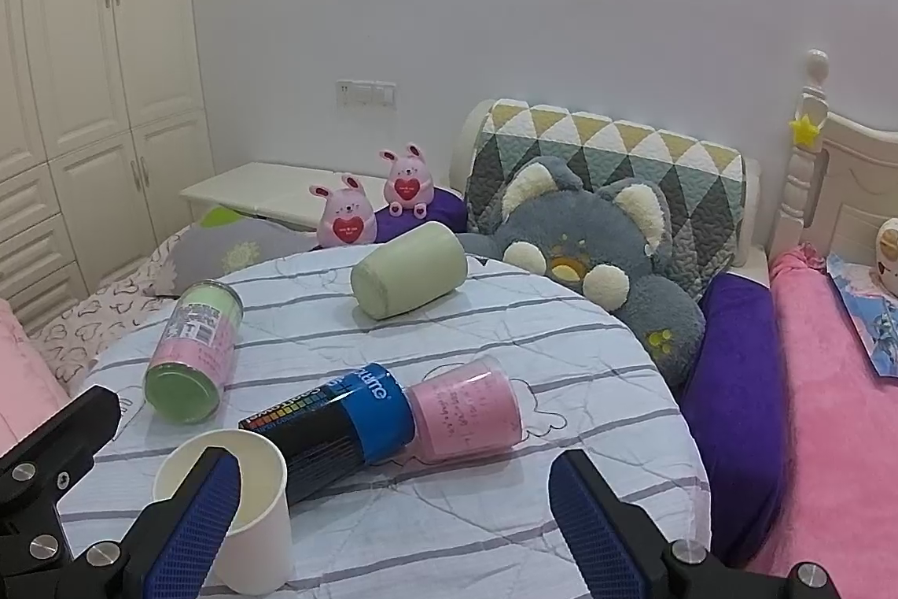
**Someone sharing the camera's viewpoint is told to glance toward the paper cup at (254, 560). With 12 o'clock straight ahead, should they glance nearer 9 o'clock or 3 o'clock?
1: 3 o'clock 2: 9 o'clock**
2

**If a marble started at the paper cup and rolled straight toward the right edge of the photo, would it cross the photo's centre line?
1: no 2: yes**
2

